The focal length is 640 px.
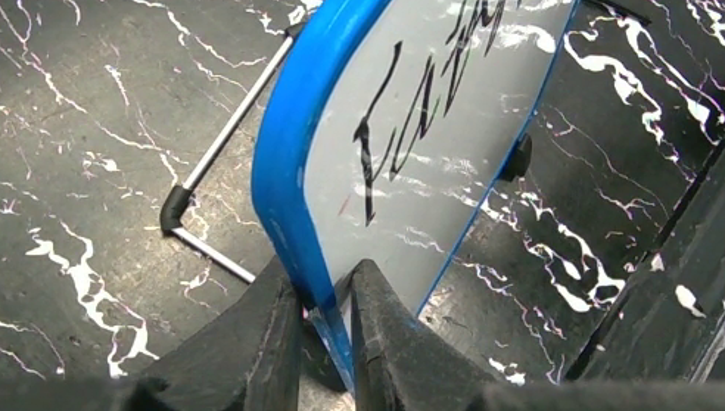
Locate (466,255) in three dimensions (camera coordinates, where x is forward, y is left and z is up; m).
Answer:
(0.396, -0.063, -0.031)

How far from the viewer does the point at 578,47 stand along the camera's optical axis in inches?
17.76

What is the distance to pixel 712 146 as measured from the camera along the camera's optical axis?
464 millimetres

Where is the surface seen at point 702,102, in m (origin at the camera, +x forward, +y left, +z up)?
(0.469, -0.246, 0.075)

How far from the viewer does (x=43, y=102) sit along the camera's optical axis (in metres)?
0.347

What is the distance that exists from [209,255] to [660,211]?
0.302 meters

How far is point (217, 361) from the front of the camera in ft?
0.273

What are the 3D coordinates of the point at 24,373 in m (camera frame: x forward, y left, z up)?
(0.317, 0.173, -0.086)

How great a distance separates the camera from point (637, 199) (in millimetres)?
438

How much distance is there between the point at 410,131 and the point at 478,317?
0.284 meters

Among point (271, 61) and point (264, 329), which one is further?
point (271, 61)

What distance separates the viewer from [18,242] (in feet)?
1.078

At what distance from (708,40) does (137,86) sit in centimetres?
41.1

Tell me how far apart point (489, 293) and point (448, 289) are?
27 mm

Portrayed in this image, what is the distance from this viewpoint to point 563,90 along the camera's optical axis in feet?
1.444

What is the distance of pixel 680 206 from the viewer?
44.7 centimetres

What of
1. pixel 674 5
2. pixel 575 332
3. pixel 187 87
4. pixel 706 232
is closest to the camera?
pixel 187 87

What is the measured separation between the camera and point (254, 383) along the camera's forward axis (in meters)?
0.075

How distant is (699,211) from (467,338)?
0.649ft

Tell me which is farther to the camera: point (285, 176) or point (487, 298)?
point (487, 298)

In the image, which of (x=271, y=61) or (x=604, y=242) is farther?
(x=604, y=242)

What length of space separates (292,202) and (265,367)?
22 millimetres

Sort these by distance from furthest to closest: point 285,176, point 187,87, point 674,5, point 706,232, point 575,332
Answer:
1. point 674,5
2. point 706,232
3. point 575,332
4. point 187,87
5. point 285,176
